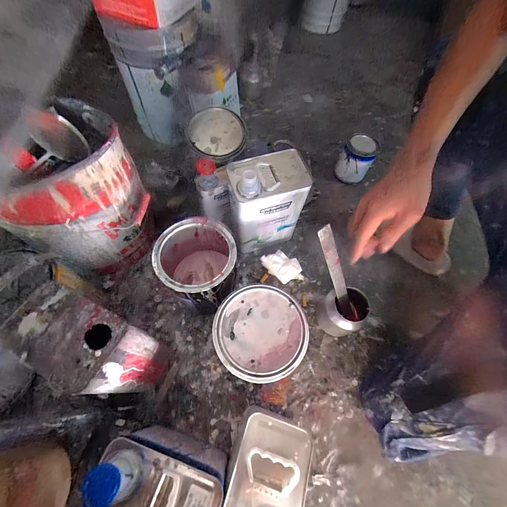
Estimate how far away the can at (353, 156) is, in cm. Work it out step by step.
Edge pixels: (368, 135), (344, 183)
Physical size ≈ 17.7 cm
Apparent size = √((368 - 344)² + (183 - 135)²) = 54 px
Focal length ≈ 240 px
Depth = focal length × physical size / apparent size = 240 × 17.7 / 54 = 78.7 cm
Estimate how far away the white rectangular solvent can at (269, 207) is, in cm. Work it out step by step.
Edge pixels: (262, 154), (283, 241)
Physical size ≈ 22.2 cm
Apparent size = √((283 - 262)² + (241 - 154)²) = 89 px
Depth = focal length × physical size / apparent size = 240 × 22.2 / 89 = 59.9 cm
